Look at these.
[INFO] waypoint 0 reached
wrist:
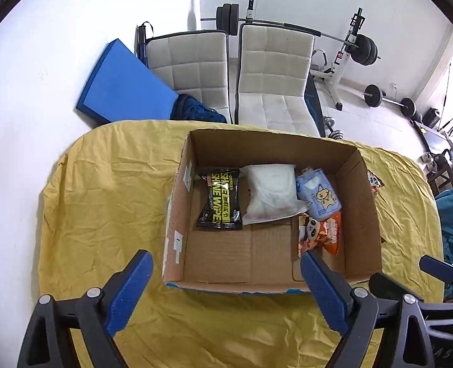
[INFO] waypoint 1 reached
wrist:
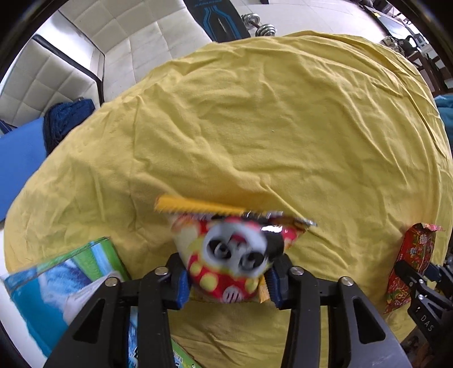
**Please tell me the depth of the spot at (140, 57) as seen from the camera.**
around 40.8 cm

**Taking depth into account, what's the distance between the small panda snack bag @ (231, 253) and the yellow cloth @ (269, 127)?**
around 8.0 cm

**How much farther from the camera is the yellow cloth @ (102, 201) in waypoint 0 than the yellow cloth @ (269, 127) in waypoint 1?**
26.4 cm

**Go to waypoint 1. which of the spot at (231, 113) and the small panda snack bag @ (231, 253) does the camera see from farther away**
the spot at (231, 113)

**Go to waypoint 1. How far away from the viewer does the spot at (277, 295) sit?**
around 6.7 cm

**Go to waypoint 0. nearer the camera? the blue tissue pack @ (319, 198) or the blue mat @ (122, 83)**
the blue tissue pack

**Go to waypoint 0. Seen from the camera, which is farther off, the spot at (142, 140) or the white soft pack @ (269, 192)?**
the spot at (142, 140)

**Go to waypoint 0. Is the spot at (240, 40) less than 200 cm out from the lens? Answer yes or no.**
yes

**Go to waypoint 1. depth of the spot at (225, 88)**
around 10.3 cm

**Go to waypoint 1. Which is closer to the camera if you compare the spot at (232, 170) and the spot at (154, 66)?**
the spot at (232, 170)

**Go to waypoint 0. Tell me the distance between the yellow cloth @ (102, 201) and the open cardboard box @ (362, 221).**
around 52.9 cm

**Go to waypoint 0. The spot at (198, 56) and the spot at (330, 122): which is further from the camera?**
the spot at (330, 122)

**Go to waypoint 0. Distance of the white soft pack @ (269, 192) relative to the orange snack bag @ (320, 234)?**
around 11.6 cm

